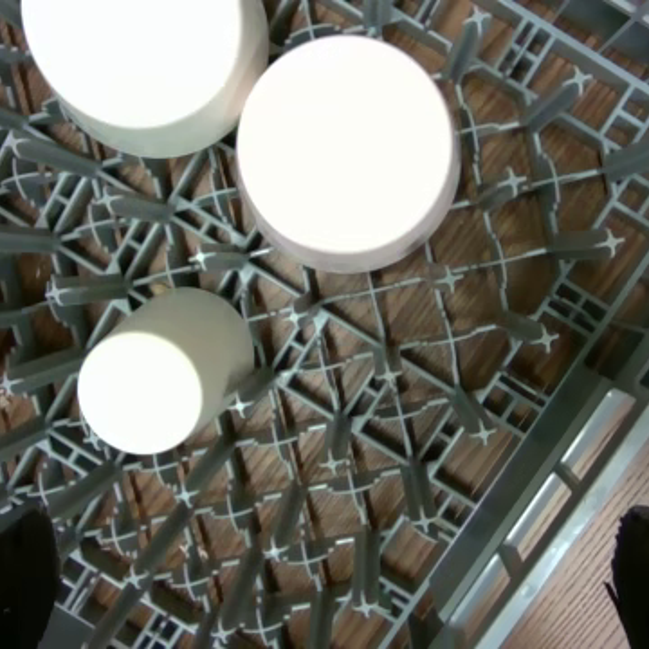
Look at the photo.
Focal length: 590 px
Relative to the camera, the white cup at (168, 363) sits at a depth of 26 centimeters.
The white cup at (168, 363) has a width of 6 centimeters.
